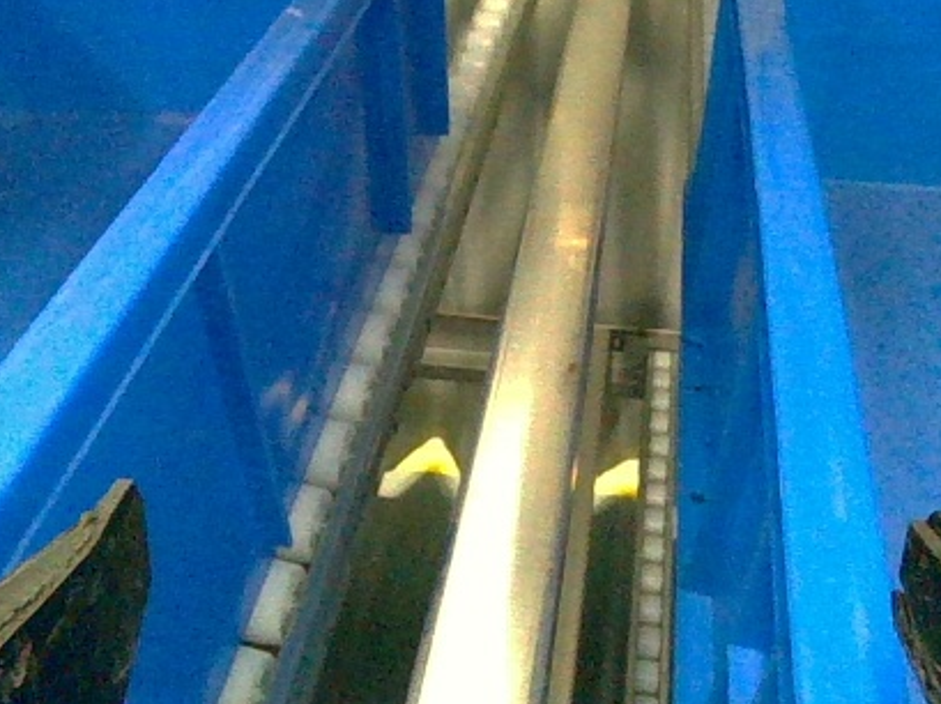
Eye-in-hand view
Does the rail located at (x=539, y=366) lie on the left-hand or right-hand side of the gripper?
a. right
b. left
a
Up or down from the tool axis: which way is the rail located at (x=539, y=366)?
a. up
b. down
b
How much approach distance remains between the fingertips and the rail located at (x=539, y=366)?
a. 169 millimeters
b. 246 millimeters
b
